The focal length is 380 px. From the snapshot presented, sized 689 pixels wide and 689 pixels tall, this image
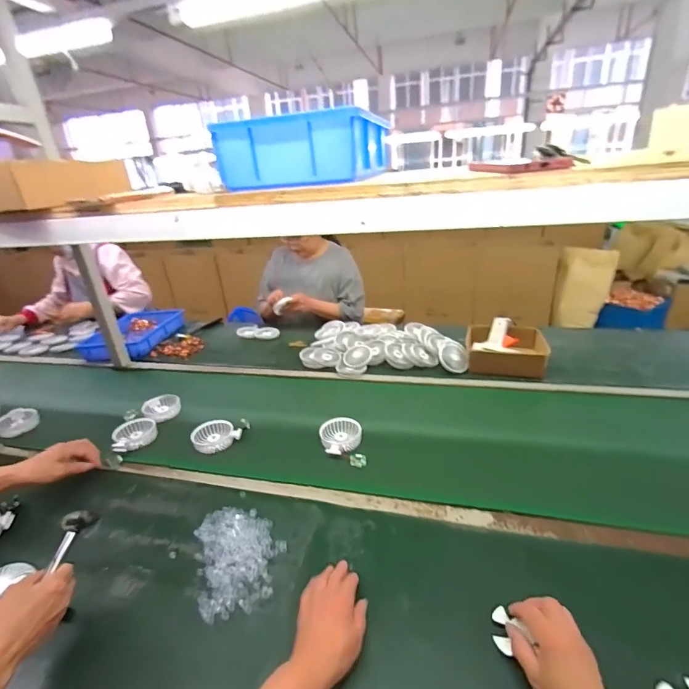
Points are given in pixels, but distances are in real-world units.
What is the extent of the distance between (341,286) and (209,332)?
1.820 feet

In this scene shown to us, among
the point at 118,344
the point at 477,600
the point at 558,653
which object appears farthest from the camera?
the point at 118,344

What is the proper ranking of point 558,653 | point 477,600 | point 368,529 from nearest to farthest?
point 558,653 → point 477,600 → point 368,529

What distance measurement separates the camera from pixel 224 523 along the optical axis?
0.657 meters

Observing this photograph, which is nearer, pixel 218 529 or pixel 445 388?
pixel 218 529

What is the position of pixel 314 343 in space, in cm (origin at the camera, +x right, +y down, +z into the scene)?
(-9.8, -0.3, 125.9)

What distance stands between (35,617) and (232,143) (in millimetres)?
669

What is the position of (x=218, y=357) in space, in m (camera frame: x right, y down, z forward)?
(-0.431, 0.045, 1.311)

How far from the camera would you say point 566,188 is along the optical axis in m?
0.444

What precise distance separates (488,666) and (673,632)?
0.724 feet

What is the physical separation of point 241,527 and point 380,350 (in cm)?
65.6

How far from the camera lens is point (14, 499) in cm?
73.4

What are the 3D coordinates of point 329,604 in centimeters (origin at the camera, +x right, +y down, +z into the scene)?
(-1.9, 32.8, 48.4)

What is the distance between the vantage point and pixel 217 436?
0.867 metres

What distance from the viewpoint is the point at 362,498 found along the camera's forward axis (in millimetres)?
694

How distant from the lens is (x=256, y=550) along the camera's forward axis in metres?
0.605

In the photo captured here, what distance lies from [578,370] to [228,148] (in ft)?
3.409

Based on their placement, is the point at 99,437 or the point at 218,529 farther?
the point at 99,437

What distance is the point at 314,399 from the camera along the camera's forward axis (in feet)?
3.382

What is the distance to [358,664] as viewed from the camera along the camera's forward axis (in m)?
0.455

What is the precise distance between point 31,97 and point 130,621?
121.3 centimetres

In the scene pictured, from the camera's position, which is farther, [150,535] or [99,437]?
[99,437]

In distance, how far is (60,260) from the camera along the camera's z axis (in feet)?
5.668
